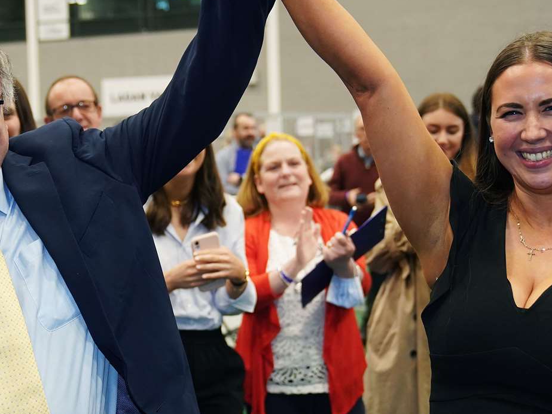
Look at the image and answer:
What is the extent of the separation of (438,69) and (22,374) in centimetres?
1049

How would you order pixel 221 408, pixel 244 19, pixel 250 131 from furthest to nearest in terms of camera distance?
pixel 250 131
pixel 221 408
pixel 244 19

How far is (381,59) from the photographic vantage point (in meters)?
1.53

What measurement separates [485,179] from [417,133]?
0.97 ft

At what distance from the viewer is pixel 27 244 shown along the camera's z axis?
159 cm

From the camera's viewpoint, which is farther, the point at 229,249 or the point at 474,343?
the point at 229,249

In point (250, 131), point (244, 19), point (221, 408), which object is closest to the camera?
point (244, 19)

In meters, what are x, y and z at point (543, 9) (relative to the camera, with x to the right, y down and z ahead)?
(3.85, -2.83, 10.73)

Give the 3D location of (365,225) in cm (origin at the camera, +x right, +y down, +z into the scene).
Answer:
(33, 7, 277)

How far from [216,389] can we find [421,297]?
986 mm

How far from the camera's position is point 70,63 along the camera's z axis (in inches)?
502

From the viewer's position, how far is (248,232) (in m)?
3.27

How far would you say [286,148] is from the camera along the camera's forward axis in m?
3.28

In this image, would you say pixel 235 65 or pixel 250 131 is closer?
pixel 235 65

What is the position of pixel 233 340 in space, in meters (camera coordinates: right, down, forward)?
(-0.29, 0.89, 4.96)

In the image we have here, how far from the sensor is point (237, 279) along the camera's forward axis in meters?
2.67

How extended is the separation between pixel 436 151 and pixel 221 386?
1.50 m

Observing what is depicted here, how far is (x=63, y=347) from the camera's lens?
1533 millimetres

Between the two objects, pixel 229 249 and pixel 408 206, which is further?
pixel 229 249

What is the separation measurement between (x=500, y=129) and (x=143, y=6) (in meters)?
11.5

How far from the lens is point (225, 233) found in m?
3.02

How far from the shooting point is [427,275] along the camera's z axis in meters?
1.71

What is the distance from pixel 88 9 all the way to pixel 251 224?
10441 millimetres
